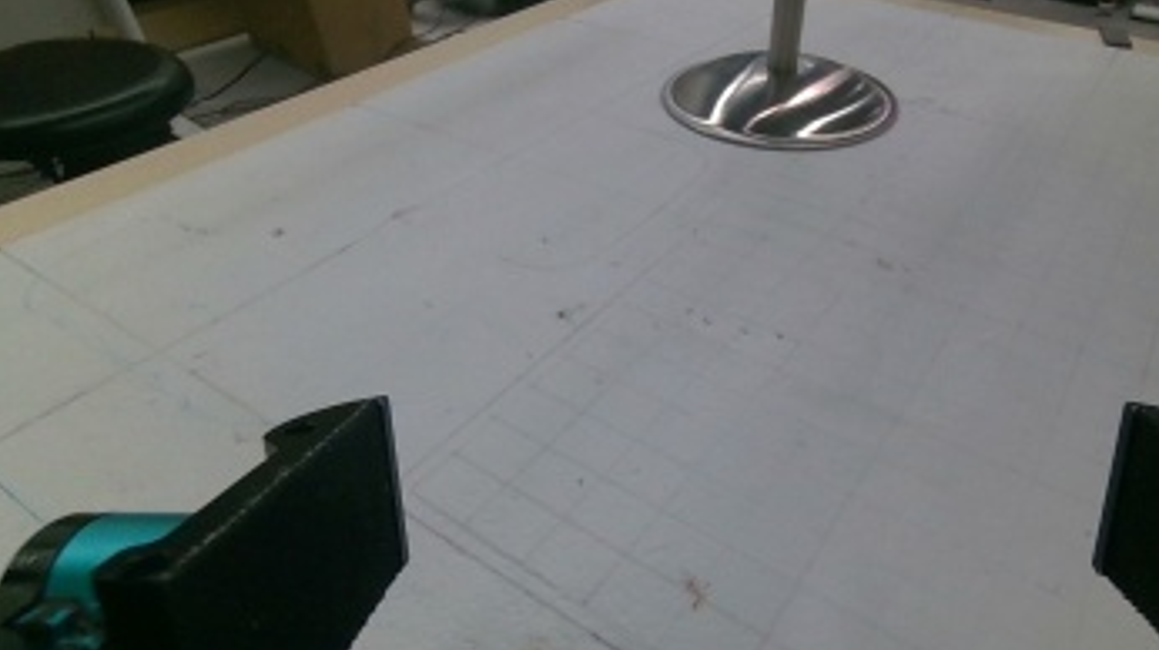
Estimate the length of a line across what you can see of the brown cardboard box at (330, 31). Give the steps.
Physical span ≈ 48.0 cm
Edge pixels: (249, 31), (410, 31)
Apparent span = 410 - 249 = 161 px
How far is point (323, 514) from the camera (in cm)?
7.7
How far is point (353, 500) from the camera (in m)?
0.084
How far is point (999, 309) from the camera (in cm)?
30.9
